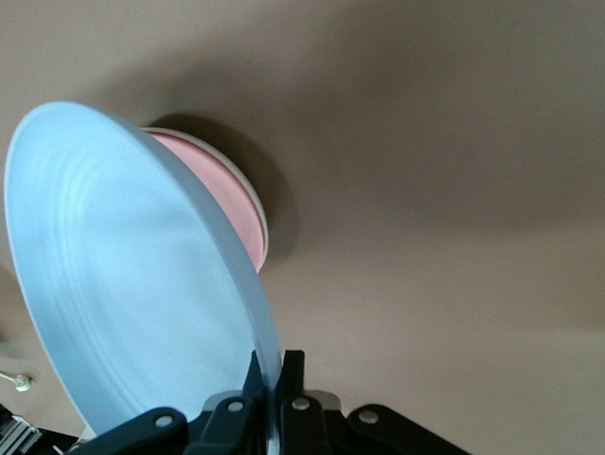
Where in the image can you see a light blue plate?
(123, 285)
If I drew a straight line from the spot at (438, 279) to the pink plate at pixel (213, 179), how long would it be in metres? Leave out the unit.
0.23
is the spot at (161, 158) further away than 0.4 m from cam
No.
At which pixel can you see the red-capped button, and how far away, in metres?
No red-capped button visible.
